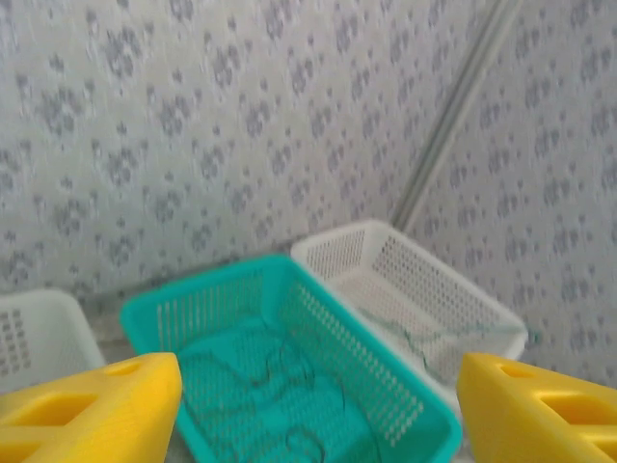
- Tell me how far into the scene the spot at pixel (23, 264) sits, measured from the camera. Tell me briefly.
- Around 17.7 inches.
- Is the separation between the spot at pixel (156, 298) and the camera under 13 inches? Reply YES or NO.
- NO.
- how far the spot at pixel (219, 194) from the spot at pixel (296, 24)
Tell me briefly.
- Close to 10.0 inches.
